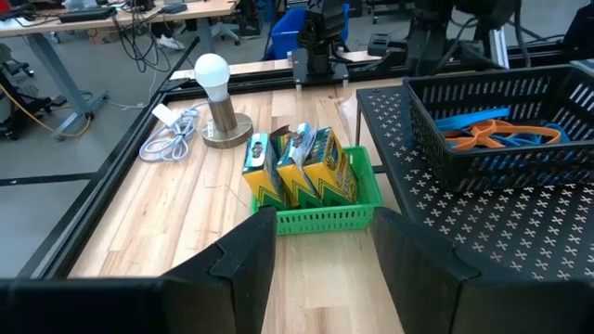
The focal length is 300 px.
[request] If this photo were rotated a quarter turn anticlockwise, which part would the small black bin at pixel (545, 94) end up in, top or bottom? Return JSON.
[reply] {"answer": "top"}
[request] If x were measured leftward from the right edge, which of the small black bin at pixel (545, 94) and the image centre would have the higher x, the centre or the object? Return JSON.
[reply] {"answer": "the centre"}
